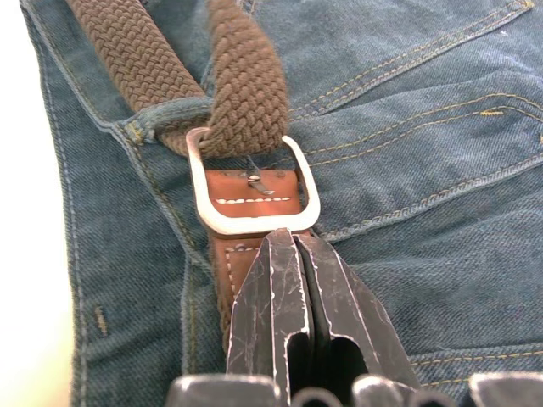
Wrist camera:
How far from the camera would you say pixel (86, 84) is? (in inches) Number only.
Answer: 6.5
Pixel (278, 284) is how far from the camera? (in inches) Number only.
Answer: 2.7
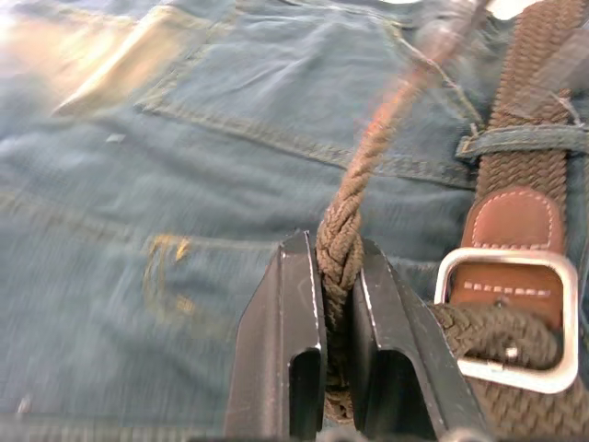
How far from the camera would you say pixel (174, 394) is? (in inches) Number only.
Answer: 5.3
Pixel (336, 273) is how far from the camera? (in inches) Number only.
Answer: 2.8
